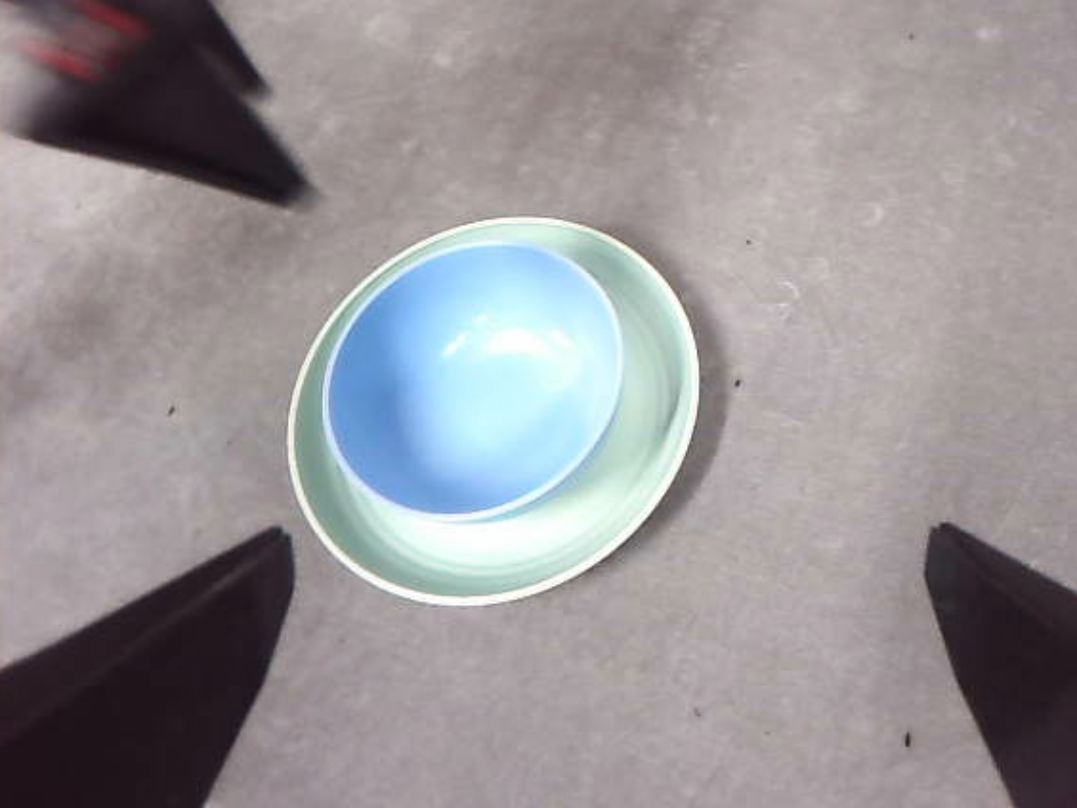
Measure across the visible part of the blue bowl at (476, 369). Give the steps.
Physical size ≈ 12.7 cm
Opposite edges: (473, 245), (473, 516)
Size in pixels = 516 − 245 = 271 px
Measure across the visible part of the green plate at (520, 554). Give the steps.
Physical size ≈ 19.9 cm
Opposite edges: (301, 507), (684, 316)
Size in pixels = √((684 − 301)² + (507 − 316)²) = 428 px
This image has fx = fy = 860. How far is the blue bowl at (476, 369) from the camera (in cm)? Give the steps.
Depth = focal length × physical size / size in pixels = 860 × 12.7 / 271 = 40.3 cm
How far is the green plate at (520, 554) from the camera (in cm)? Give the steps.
Depth = focal length × physical size / size in pixels = 860 × 19.9 / 428 = 40.0 cm
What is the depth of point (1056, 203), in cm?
43.4
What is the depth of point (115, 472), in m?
0.45
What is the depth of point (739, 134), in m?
0.49
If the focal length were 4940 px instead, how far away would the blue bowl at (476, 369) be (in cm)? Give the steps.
Depth = focal length × physical size / size in pixels = 4940 × 12.7 / 271 = 231.5 cm
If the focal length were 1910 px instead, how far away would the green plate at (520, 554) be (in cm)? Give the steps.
Depth = focal length × physical size / size in pixels = 1910 × 19.9 / 428 = 88.8 cm
